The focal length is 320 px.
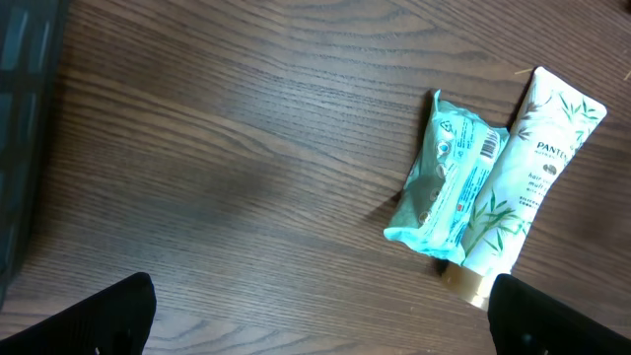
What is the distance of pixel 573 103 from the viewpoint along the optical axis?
281 millimetres

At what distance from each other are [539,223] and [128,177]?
37.4 centimetres

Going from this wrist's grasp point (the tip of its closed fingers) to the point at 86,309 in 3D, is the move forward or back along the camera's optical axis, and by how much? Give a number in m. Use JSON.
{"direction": "back", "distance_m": 0.025}

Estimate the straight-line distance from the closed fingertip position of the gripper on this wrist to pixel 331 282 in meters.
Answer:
0.194

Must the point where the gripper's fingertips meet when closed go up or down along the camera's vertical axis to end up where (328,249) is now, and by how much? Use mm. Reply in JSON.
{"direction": "down", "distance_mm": 27}

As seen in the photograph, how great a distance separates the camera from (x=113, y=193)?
0.224 m

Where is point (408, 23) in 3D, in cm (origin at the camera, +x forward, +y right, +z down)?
(24.5, 7.0, -11.9)

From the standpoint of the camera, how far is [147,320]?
0.090 metres

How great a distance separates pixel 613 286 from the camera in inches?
14.58

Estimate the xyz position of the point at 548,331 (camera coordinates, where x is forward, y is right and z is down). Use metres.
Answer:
(0.068, 0.050, 0.033)

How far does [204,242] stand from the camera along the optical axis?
0.246 m

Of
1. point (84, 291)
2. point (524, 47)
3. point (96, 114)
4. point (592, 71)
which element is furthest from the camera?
point (592, 71)

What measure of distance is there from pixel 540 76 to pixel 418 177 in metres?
0.145

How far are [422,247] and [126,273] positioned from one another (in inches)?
8.88

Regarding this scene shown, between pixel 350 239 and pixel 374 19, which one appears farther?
pixel 350 239

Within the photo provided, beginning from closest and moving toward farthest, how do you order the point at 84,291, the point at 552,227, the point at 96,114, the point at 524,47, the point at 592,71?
the point at 96,114 → the point at 84,291 → the point at 524,47 → the point at 592,71 → the point at 552,227

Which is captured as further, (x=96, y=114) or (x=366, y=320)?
(x=366, y=320)

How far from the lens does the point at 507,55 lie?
271 mm

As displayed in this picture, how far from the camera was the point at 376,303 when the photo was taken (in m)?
0.296

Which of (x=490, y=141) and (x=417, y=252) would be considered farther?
(x=417, y=252)

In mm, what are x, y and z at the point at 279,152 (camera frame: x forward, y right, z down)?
(244, -28, -20)

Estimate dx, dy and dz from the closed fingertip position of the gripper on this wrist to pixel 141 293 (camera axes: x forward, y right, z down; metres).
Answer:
(-0.008, -0.047, -0.002)

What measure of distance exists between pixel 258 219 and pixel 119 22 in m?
0.162

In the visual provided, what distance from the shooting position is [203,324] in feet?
0.857

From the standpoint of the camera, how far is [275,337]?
279mm

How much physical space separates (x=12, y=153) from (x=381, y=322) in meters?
0.301

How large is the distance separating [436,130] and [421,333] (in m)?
0.205
